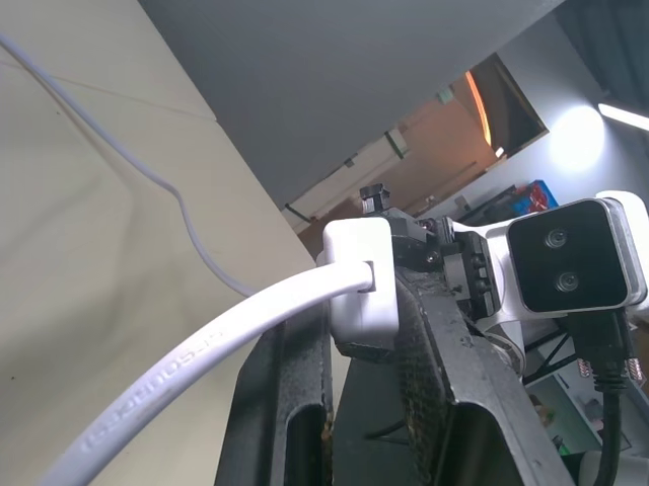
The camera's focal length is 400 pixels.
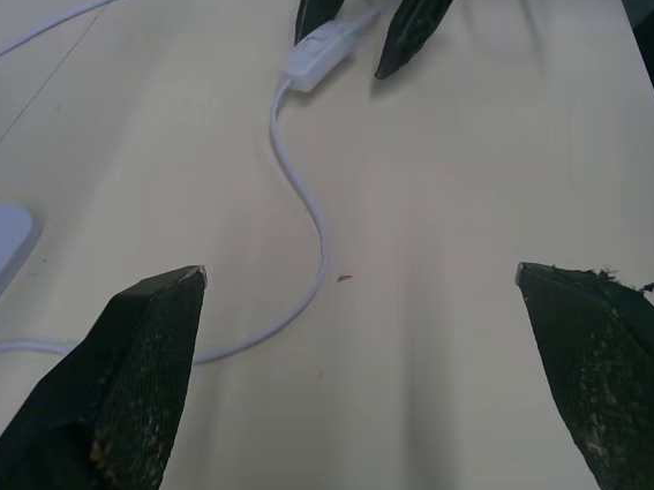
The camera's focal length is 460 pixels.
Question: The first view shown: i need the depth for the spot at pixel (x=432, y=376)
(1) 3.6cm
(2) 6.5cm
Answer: (2)

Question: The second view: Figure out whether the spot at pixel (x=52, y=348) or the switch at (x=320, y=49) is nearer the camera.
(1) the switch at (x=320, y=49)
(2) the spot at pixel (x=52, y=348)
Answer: (2)

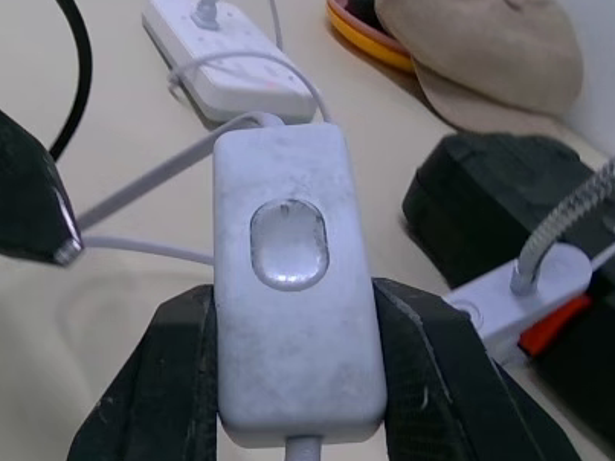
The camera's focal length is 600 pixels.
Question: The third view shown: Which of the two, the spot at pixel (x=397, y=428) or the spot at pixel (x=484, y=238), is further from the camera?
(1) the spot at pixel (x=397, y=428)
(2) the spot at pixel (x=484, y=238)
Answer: (2)

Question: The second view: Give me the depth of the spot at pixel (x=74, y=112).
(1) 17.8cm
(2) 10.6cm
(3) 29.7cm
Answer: (3)

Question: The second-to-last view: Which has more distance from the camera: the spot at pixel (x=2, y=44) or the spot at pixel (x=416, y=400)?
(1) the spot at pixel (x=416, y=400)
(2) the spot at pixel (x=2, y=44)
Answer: (2)

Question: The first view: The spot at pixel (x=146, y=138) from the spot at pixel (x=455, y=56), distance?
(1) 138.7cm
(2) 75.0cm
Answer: (2)

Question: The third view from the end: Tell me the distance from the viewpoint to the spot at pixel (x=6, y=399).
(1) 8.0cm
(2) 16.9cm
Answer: (2)

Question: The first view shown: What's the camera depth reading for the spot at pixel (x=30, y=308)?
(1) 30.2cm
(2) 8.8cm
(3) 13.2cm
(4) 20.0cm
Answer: (4)

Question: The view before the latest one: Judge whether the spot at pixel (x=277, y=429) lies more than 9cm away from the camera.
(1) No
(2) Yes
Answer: (2)

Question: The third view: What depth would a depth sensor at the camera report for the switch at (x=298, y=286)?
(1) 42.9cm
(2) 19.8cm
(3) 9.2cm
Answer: (3)

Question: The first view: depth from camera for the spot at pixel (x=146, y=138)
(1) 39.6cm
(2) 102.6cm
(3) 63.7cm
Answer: (1)

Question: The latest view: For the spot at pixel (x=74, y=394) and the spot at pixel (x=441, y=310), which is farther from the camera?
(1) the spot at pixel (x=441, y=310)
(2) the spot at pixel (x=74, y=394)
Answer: (2)

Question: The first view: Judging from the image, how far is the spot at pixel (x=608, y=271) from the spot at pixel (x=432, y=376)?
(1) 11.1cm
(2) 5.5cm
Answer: (1)

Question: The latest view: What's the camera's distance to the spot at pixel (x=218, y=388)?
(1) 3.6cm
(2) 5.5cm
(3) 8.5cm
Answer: (3)

